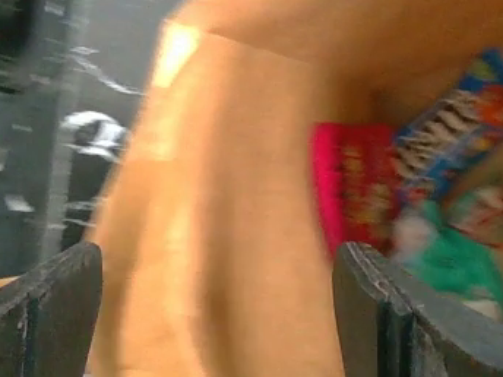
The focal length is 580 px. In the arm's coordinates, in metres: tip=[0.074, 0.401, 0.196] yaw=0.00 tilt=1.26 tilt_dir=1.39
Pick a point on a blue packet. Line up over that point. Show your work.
Blue packet: pixel (461, 130)
Spot straight below the gripper: (114, 294)
Error right in the picture ≈ 0.272 m
Error up in the picture ≈ 0.147 m
Picture right, in the arm's axes = (cos(yaw), sin(yaw)) = (cos(0.00), sin(0.00)) = (1.000, 0.000)
Picture up, in the arm's axes = (-sin(yaw), cos(yaw)) = (0.000, 1.000)
Move = error right × picture right + error up × picture up = 0.272 × (1.000, 0.000) + 0.147 × (0.000, 1.000) = (0.272, 0.147) m
Target = tip + move = (0.074, 0.401) + (0.272, 0.147) = (0.346, 0.548) m
Distance to move = √(0.272² + 0.147²) = 0.309 m
Lined up already (within 0.02 m)? 0.309 ≥ 0.02, so no
